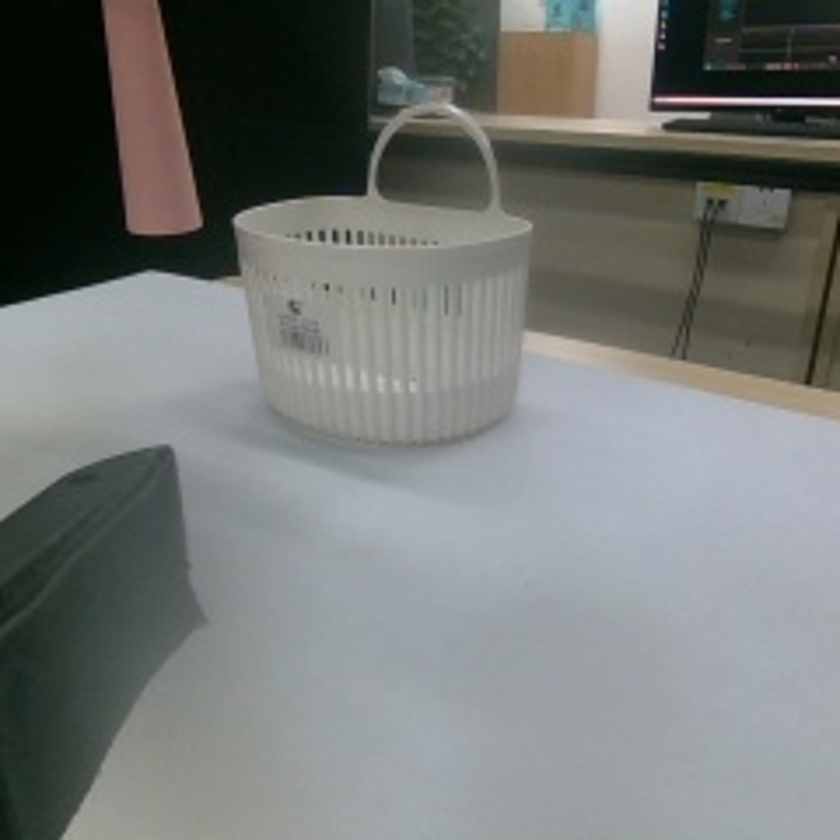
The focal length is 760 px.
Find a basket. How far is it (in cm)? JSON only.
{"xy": [386, 281], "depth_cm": 33.8}
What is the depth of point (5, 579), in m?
0.062
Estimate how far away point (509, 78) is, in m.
4.456
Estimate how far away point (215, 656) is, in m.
0.244
